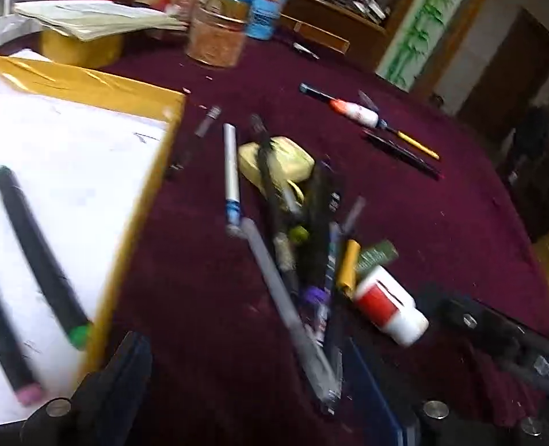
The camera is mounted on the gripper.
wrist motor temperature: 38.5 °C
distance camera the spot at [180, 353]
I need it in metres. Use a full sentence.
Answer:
The camera is separated from the spot at [180, 353] by 0.181 meters.
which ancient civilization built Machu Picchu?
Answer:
The Inca
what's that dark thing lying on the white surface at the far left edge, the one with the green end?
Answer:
It looks like a black marker or pen with a green tip.
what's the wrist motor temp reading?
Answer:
The wrist motor temperature is 38.5 °C.
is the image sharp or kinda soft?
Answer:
It's fairly soft and blurry, with little fine detail.
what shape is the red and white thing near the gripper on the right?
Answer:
It's roughly cylindrical, like a small bottle.
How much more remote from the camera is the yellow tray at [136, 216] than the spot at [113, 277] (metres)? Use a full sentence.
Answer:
Subtracting the depth of the spot at [113, 277] from that of the yellow tray at [136, 216] gives 0.036 meters.
